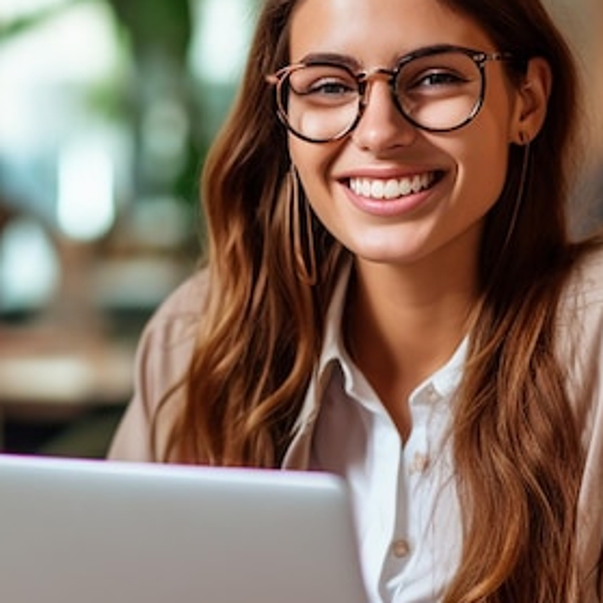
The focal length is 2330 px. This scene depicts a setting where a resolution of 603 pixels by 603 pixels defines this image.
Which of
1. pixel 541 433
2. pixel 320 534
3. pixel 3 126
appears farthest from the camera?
pixel 3 126

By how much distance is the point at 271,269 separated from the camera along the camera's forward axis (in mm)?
2088

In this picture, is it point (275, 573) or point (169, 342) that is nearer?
point (275, 573)

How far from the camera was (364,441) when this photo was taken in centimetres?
204

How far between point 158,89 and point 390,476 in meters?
10.2

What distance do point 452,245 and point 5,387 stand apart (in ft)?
12.5

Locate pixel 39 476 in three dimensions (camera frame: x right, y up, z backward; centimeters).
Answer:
(-16, -11, -142)

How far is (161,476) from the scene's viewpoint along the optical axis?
1377 millimetres

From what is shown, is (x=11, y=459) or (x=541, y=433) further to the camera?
(x=541, y=433)

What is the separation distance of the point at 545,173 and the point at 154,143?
38.7 feet

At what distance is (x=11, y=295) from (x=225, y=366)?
10121mm

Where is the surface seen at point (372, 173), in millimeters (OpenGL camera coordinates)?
(58, 104, -1909)

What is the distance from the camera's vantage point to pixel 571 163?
208 cm

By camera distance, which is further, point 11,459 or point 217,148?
point 217,148

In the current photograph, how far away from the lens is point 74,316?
654 cm

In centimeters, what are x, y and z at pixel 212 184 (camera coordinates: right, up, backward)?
(-8, 11, -211)

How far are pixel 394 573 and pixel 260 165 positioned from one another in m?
0.40

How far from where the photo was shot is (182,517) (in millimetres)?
1374

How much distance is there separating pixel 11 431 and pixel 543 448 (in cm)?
414

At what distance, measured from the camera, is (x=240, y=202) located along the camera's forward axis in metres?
2.12

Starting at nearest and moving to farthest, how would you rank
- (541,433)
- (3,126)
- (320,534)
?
(320,534), (541,433), (3,126)

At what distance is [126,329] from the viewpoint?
23.8 ft

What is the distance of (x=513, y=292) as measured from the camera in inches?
77.5
